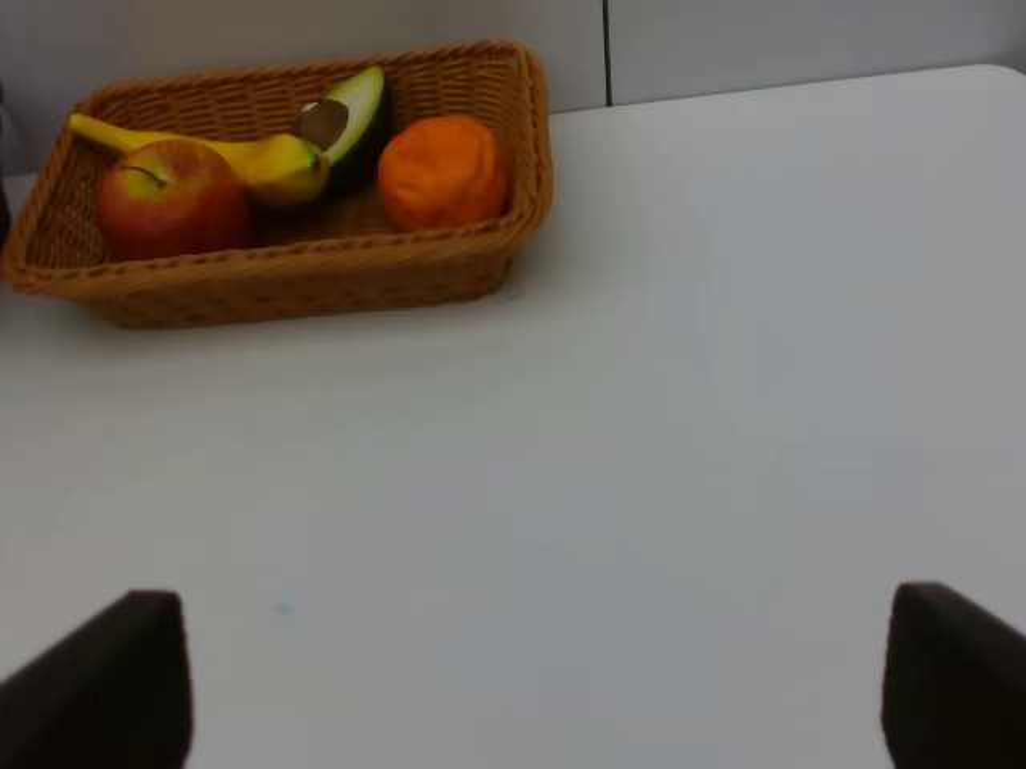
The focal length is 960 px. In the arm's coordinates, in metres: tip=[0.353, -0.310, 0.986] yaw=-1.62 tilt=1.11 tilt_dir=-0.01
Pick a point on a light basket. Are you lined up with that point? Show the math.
Light basket: at (290, 281)
Going straight down, the gripper lands: below the image
Gap right in the image ~ -0.138 m
Gap up in the image ~ 0.322 m
Image right, in the arm's axes = (cos(yaw), sin(yaw)) = (cos(-1.62), sin(-1.62)) = (-0.049, -0.999)
Image up, in the arm's axes = (-sin(yaw), cos(yaw)) = (0.999, -0.049)
Move = gap right * image right + gap up * image up = -0.138 * (-0.049, -0.999) + 0.322 * (0.999, -0.049) = (0.328, 0.122) m
Target = tip + move = (0.353, -0.310) + (0.328, 0.122) = (0.681, -0.188) m
Length of the move = sqrt(0.328**2 + 0.122**2) = 0.350 m
Lined up (within 0.02 m)? 0.350 >= 0.02, so no
